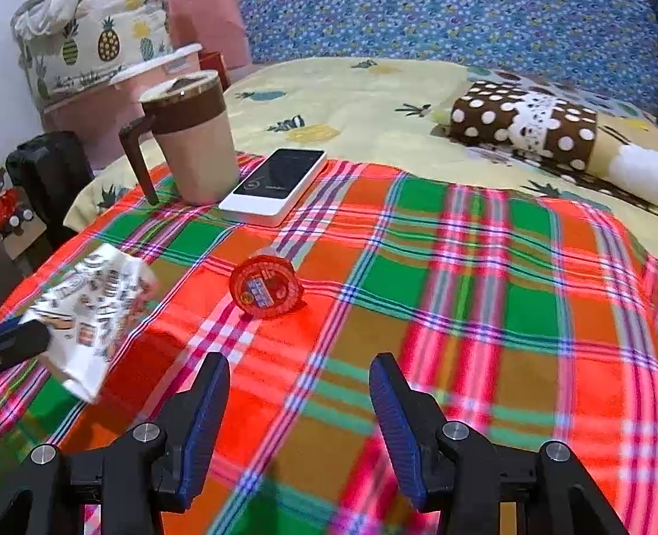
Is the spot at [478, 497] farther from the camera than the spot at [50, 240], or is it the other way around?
The spot at [50, 240]
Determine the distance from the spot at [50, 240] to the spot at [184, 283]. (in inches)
Roughly 37.1 in
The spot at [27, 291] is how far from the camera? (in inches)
Roughly 10.9 in
